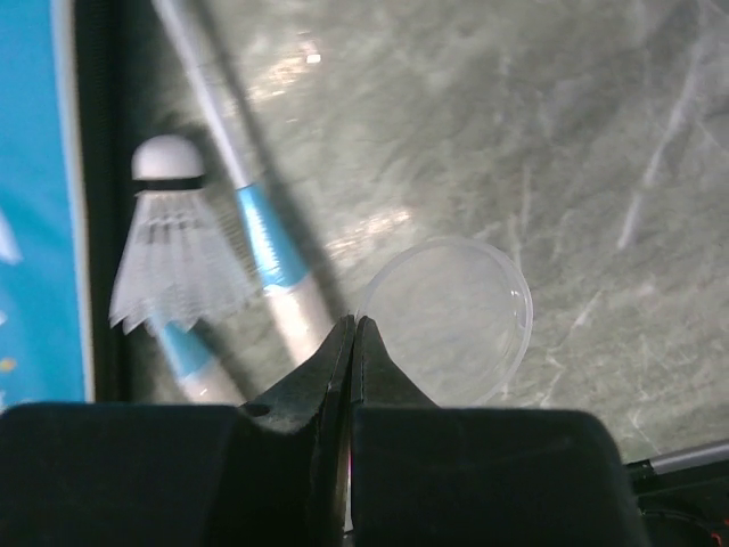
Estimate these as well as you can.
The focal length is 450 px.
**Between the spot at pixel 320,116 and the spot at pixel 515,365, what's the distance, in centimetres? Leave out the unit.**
15.9

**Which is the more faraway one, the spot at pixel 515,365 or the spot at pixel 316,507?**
spot at pixel 515,365

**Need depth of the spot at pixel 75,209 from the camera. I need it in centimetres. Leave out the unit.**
18.7

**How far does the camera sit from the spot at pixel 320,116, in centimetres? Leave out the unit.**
18.9

